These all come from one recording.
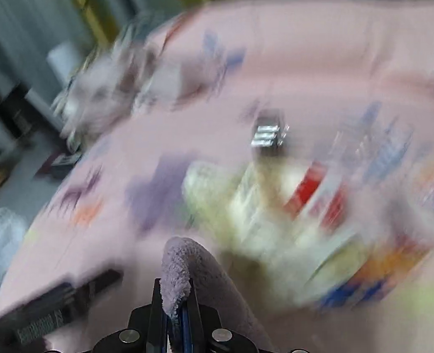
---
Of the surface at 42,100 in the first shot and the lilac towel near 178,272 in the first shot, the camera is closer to the lilac towel near 178,272 in the first shot.
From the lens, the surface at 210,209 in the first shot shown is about 25 centimeters away.
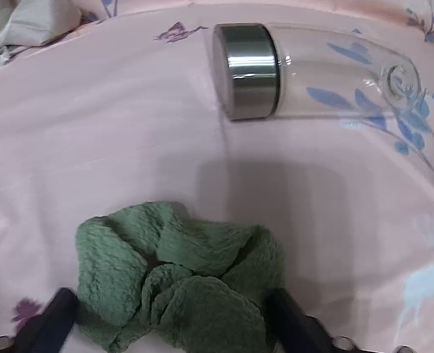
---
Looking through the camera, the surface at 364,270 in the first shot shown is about 19 centimeters away.
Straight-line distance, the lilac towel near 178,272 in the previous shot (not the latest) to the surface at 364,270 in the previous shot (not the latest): 18 centimeters.
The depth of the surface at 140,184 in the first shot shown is 33 centimeters.
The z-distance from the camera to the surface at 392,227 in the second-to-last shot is 24 centimeters.
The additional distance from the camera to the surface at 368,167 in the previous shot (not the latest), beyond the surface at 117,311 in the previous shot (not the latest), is 8 centimeters.
